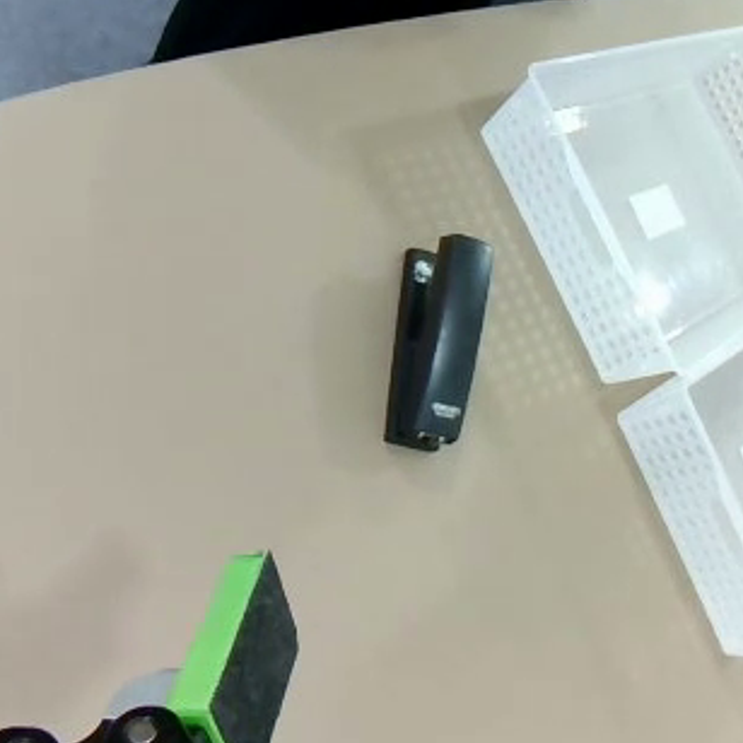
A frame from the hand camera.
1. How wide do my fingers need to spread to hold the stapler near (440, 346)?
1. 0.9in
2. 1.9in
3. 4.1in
2.
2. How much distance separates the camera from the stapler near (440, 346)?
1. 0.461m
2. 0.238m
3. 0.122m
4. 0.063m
1.
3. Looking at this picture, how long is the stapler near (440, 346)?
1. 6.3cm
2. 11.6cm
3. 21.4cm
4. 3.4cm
2.
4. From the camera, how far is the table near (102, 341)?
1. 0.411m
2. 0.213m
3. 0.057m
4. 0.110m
1.
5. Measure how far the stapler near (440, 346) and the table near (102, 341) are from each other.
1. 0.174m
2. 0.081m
1.
